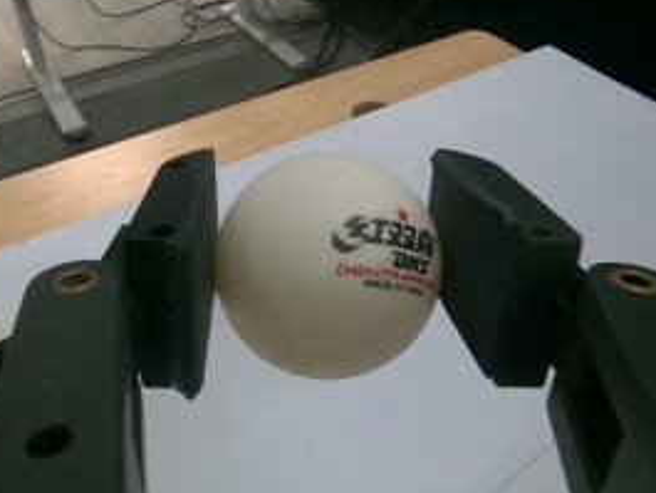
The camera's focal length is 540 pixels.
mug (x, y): Not in frame
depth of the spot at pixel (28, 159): 141.4 cm
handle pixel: Not visible
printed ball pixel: (328, 268)
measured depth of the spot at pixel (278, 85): 180.1 cm
